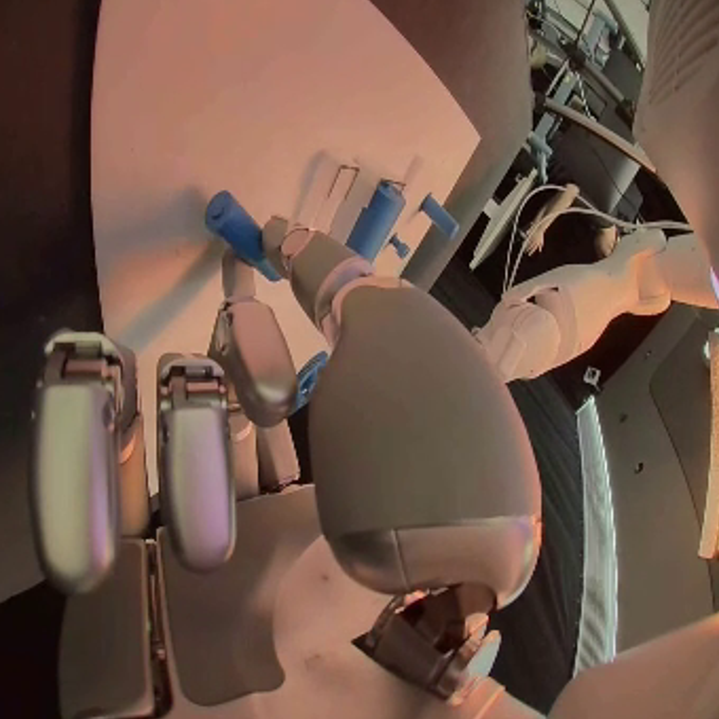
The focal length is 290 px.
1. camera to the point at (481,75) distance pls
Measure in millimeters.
210 millimeters.
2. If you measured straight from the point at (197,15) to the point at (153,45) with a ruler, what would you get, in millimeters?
roughly 16 millimeters
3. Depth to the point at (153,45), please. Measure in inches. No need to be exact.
2 inches.
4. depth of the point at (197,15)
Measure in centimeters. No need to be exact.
I'd estimate 5 centimeters.
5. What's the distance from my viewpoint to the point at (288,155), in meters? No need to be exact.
About 0.12 meters.
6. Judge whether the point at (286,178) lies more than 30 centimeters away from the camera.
no
